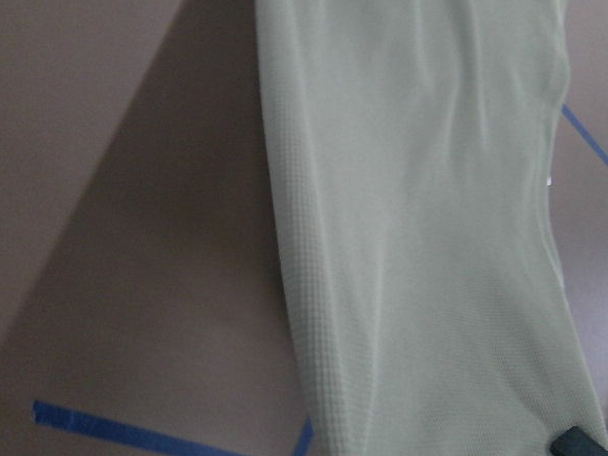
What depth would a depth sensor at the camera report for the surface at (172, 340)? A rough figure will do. approx. 0.27 m
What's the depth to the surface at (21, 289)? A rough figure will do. approx. 0.23 m
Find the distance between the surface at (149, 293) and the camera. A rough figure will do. approx. 0.27 m
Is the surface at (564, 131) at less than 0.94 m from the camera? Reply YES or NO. YES
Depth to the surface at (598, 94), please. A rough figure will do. approx. 0.54 m
